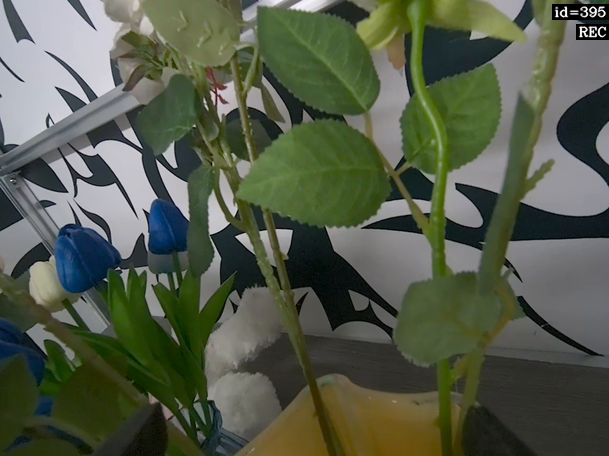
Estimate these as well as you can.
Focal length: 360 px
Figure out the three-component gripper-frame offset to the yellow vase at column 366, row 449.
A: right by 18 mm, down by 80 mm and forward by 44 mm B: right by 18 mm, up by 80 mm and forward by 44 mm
A
